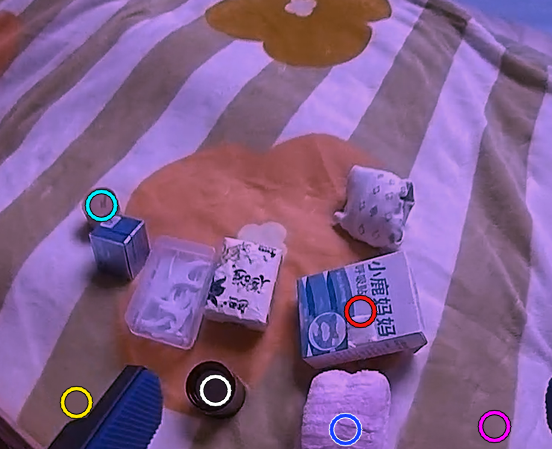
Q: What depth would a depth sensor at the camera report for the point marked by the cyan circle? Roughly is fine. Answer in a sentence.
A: I'd estimate 0.36 m.
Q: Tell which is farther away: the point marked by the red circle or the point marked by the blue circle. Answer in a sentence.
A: The more distant is the point marked by the red circle.
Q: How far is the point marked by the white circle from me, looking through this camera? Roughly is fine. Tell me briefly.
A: Looks like 0.29 m.
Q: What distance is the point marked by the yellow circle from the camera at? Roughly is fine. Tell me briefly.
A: Depth: 0.29 m.
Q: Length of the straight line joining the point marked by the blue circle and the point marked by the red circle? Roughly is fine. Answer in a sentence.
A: I'd say 0.08 m.
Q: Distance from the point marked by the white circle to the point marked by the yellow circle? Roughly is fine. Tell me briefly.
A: Just about 0.10 m.
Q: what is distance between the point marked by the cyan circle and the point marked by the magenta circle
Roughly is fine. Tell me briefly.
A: Roughly 0.34 m.
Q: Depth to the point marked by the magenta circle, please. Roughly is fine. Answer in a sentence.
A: I'd estimate 0.27 m.
